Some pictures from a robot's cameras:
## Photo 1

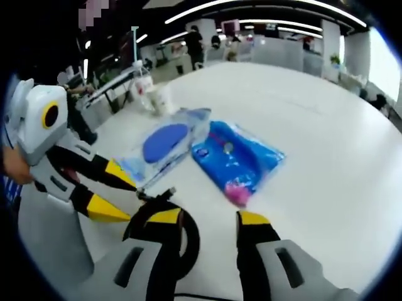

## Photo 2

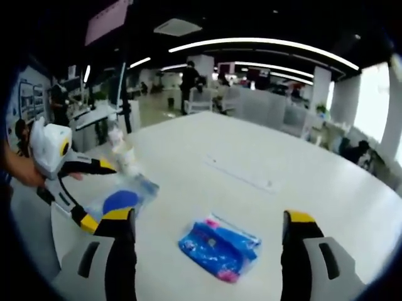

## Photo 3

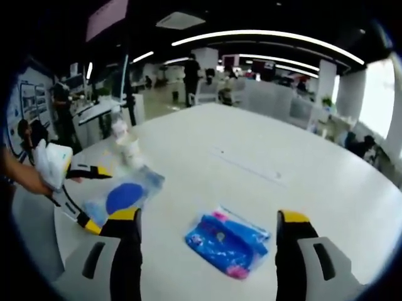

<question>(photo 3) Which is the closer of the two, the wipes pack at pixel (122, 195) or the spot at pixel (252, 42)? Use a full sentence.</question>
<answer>Weighing the wipes pack at pixel (122, 195) against the spot at pixel (252, 42) for camera distance, the nearer is the wipes pack at pixel (122, 195).</answer>
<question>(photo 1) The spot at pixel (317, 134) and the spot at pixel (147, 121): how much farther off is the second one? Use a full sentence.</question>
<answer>The range offset of the spot at pixel (147, 121) beyond the spot at pixel (317, 134) is 14.0cm.</answer>
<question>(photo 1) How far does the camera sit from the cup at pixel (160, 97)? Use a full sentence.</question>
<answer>The camera sees the cup at pixel (160, 97) at a depth of 31.4cm.</answer>
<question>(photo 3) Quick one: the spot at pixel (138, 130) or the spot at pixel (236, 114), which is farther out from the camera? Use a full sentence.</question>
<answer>In terms of distance to the camera, between the spot at pixel (236, 114) and the spot at pixel (138, 130) the larger belongs to the spot at pixel (236, 114).</answer>
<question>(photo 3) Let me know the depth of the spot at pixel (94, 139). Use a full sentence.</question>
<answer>The camera sees the spot at pixel (94, 139) at a depth of 131.6cm.</answer>
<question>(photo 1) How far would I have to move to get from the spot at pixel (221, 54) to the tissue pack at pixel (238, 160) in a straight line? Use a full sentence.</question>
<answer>Measured point to point, the spot at pixel (221, 54) and the tissue pack at pixel (238, 160) are 272.6cm apart.</answer>
